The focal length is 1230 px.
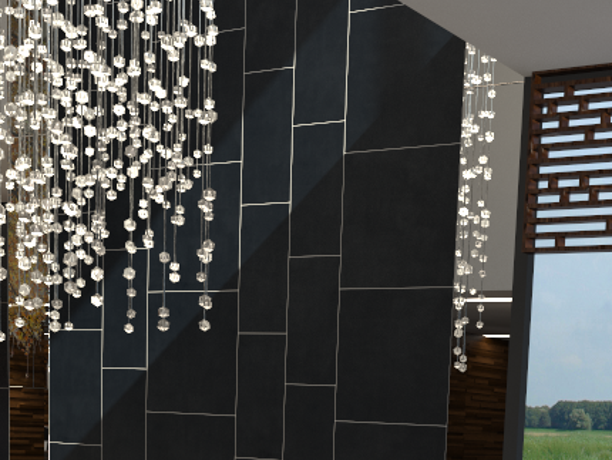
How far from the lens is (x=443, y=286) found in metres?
5.16

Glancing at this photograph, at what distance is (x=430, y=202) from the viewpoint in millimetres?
5251

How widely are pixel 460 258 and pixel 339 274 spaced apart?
0.60 metres

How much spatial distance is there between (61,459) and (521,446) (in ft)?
8.56

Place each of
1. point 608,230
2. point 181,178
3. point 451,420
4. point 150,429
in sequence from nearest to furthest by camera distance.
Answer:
point 608,230, point 451,420, point 181,178, point 150,429

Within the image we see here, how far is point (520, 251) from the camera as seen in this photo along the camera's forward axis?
16.1 feet

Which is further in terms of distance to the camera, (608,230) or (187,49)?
(187,49)

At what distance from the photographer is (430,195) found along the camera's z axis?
5255mm

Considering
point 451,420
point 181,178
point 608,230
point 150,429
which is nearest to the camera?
point 608,230

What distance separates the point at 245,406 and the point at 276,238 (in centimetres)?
75

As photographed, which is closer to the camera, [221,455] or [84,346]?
[221,455]

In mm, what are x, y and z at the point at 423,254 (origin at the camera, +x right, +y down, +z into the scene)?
(479, 91, 5235)

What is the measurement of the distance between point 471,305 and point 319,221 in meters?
0.85

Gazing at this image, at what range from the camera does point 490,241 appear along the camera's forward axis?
5057mm

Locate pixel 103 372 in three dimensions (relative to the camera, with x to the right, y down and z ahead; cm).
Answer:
(-100, 69, 623)

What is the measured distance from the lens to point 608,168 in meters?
4.80

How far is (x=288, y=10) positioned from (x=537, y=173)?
145 cm

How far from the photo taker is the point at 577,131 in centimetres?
480

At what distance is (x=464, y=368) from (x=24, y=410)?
8.51 ft

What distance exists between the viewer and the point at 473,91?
5.21 m

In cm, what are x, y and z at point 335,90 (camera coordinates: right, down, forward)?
(13, -56, 562)

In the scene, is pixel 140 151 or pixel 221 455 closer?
pixel 221 455

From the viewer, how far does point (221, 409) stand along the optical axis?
5.76 meters
